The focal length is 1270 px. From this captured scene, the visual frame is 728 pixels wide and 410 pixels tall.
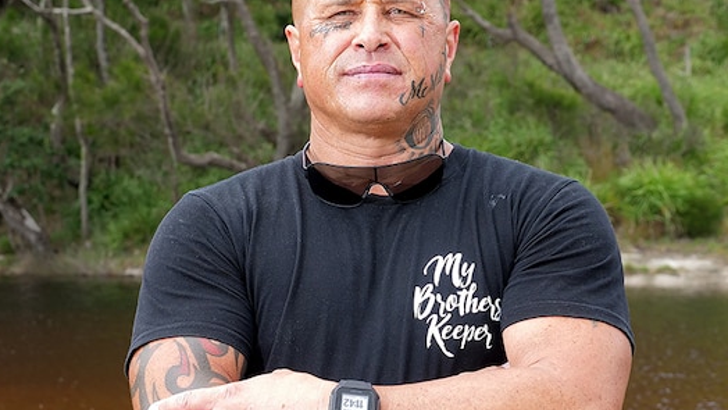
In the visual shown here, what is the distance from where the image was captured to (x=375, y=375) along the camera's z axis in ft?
6.08

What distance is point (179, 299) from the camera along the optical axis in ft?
6.31

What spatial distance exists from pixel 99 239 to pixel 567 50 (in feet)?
20.2

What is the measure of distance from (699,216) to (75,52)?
8.04 metres

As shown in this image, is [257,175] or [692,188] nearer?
[257,175]

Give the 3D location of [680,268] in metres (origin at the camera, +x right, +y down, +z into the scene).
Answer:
(2.96, 0.60, 11.83)

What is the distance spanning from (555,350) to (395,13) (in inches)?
23.9

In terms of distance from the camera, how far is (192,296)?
191 centimetres

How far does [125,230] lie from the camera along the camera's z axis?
13906 mm

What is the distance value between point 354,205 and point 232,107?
1296 centimetres

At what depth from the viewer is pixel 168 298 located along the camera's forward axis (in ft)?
6.34

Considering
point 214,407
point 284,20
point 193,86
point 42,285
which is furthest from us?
point 284,20

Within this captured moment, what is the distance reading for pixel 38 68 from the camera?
15.2m

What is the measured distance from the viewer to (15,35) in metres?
15.5

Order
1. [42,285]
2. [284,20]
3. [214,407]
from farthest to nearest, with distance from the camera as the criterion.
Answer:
[284,20]
[42,285]
[214,407]

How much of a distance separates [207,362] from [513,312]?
45cm

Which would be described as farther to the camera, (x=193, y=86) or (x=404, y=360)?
(x=193, y=86)

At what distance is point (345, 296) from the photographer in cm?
187

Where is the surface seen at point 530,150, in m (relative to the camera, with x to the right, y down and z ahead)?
(1.94, -0.63, 14.80)

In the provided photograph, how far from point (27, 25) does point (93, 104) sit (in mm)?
4020

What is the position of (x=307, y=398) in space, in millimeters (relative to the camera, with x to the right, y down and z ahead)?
(-77, 264, 1735)

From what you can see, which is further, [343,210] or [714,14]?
[714,14]

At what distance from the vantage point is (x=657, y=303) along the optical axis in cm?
1032
